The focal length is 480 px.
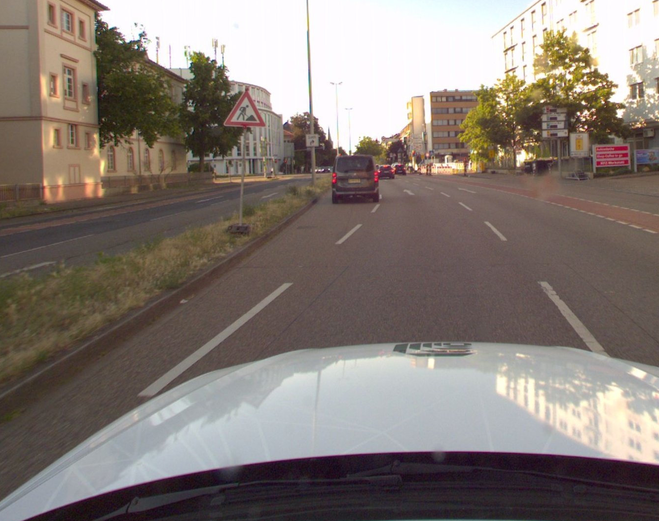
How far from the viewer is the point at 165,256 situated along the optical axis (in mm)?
7788

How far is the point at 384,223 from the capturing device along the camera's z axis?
39.7 feet

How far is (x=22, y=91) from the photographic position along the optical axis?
28809 mm

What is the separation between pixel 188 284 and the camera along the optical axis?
6.20 m

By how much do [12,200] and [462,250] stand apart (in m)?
29.2

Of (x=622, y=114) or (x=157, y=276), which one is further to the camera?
(x=622, y=114)

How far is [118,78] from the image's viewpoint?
3251cm

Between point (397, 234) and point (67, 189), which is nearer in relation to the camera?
point (397, 234)

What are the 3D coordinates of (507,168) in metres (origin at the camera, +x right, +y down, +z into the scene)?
(18.12, -8.87, 45.42)

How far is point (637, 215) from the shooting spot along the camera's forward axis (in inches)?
442

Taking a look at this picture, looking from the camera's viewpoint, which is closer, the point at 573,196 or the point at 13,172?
the point at 573,196

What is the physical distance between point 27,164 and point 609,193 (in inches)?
1183

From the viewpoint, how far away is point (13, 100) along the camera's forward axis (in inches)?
1138

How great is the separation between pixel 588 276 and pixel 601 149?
26.9 m

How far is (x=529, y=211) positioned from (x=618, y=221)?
3.14m

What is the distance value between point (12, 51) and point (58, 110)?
12.3 feet

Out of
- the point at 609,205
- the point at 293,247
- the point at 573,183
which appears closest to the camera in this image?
the point at 293,247

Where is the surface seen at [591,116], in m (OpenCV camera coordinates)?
(20.46, -10.68, 32.96)

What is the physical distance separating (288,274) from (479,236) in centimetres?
418

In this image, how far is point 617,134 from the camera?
3012 cm

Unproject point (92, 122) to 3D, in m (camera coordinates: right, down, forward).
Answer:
(-15.16, -9.18, 34.11)

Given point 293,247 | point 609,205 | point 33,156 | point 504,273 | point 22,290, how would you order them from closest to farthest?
1. point 22,290
2. point 504,273
3. point 293,247
4. point 609,205
5. point 33,156

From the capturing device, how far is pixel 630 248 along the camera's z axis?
7.30 metres
